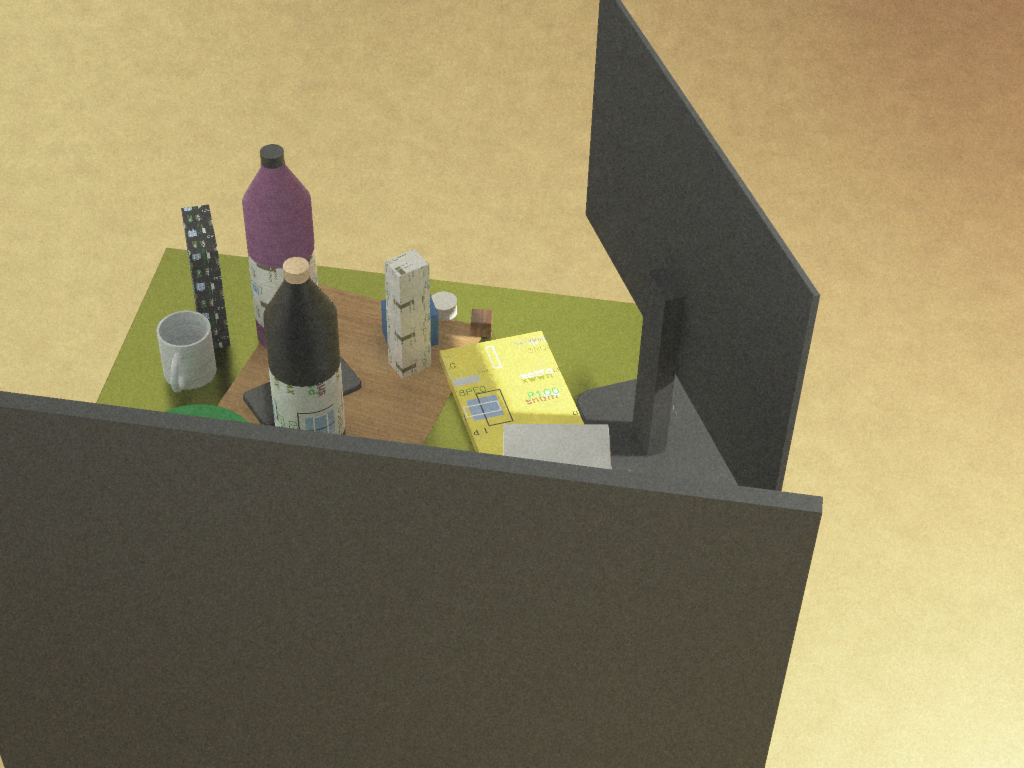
Would you say pixel (672, 439) is behind pixel (50, 638), depth-wise, from the camera's view?

Yes.

From the camera, how far is the book at (507, 387)?

About 2.29 m.

Which one is more in the foreground, pixel (508, 413) or pixel (713, 280)?

Pixel (713, 280).

What depth does the camera see the cylinder at (445, 305) at?

About 2.40 m.

Quick one: depth of the bottle at (275, 228)?

About 2.20 m.

What depth does the camera see the box at (408, 313) at?

About 2.25 m.

